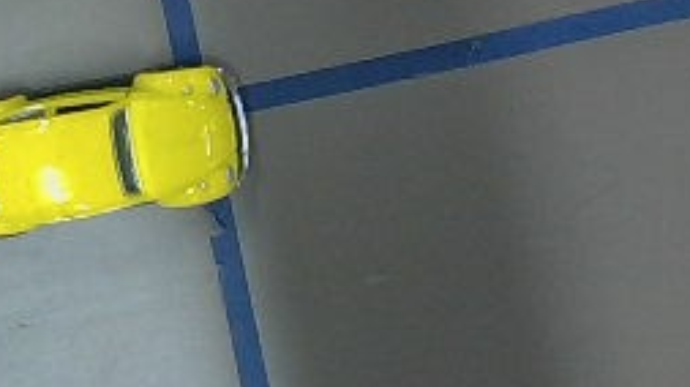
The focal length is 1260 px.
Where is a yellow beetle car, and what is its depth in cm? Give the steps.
Position in the image: (23, 162)
Edge pixels: (76, 94), (95, 213)
Apparent span = sqrt((95 - 76)**2 + (213 - 94)**2) = 121 px
True span ~ 4.1 cm
Distance = focal length * true span / apparent span = 1260 * 4.1 / 121 = 42.7 cm
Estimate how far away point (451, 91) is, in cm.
44.8
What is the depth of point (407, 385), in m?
0.46
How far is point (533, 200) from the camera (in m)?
0.45
